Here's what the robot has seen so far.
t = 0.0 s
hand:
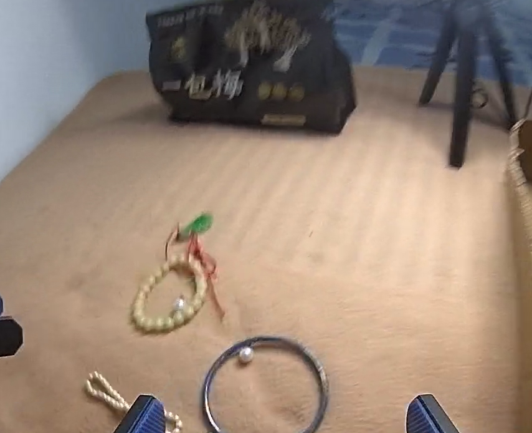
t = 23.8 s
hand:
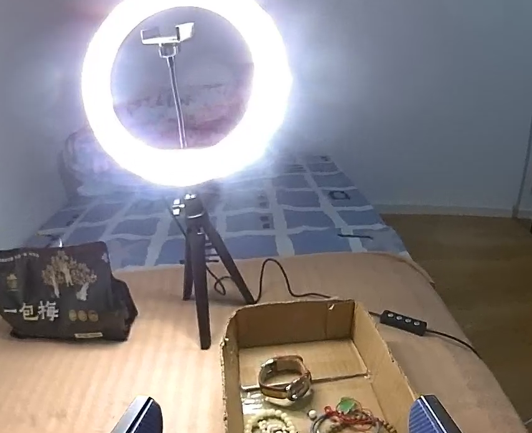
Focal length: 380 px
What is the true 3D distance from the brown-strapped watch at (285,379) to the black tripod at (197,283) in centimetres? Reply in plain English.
Going straight from the brown-strapped watch at (285,379) to the black tripod at (197,283) covers 17.7 centimeters.

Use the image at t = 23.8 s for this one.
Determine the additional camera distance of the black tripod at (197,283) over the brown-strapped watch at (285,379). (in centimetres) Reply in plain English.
The distance from the camera to the black tripod at (197,283) exceeds that to the brown-strapped watch at (285,379) by 9.1 centimeters.

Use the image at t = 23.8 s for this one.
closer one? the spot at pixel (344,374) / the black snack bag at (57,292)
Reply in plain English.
The spot at pixel (344,374) and the black snack bag at (57,292) differ in depth, and the closer of them is the spot at pixel (344,374).

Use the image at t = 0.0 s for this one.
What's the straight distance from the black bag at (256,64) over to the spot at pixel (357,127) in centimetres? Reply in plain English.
The estimated distance from the spot at pixel (357,127) to the black bag at (256,64) is 12.3 centimeters.

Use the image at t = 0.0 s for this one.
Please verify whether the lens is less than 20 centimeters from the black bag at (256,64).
no

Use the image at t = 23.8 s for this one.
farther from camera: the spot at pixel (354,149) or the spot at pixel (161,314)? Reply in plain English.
Depth comparison of the spot at pixel (354,149) and the spot at pixel (161,314): the farther is the spot at pixel (354,149).

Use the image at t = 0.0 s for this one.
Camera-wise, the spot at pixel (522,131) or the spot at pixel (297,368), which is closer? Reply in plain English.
In the comparison between the spot at pixel (522,131) and the spot at pixel (297,368), the closer to the camera is the spot at pixel (297,368).

